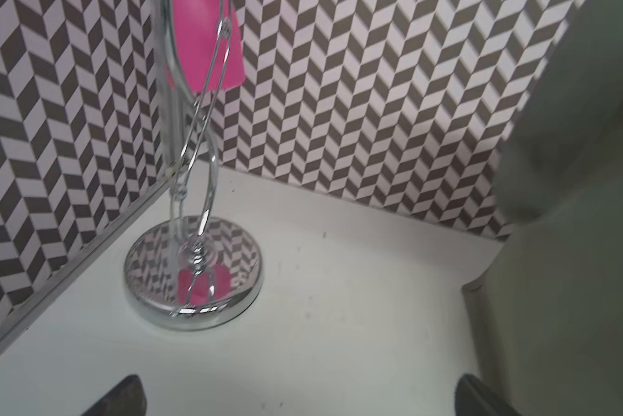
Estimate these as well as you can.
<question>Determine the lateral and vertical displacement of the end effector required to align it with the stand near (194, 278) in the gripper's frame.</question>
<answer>3.5 inches to the left, 5.8 inches down</answer>
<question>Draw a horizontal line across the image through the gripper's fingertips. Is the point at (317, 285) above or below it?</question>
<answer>above</answer>
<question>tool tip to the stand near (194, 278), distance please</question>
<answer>about 10.7 inches</answer>
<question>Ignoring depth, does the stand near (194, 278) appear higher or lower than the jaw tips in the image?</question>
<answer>higher</answer>
